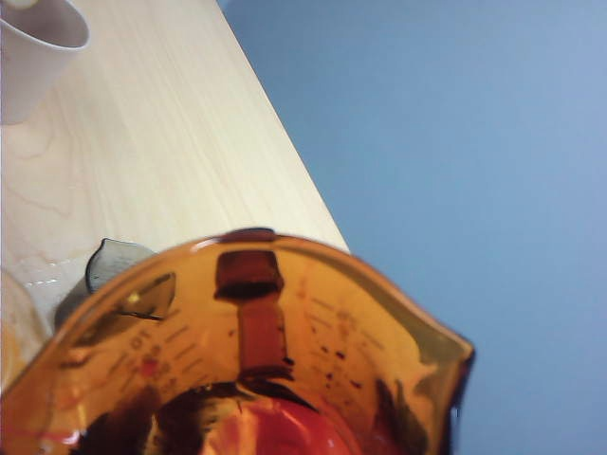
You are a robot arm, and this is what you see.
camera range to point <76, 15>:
330 mm
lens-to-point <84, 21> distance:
330 mm
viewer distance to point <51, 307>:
290 mm
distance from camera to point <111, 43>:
501 mm
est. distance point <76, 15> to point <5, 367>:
255 mm
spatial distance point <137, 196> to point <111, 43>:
223 mm
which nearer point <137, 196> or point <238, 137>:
point <137, 196>
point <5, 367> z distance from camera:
253 mm
